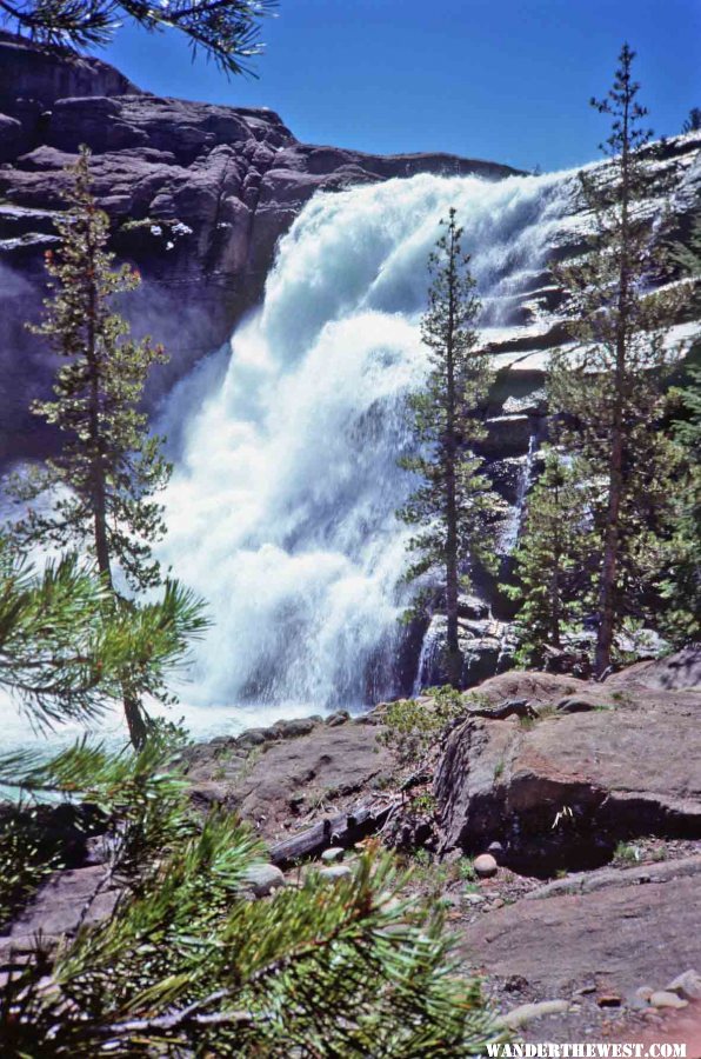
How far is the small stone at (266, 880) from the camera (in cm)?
649.6
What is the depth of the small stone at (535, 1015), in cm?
387.1
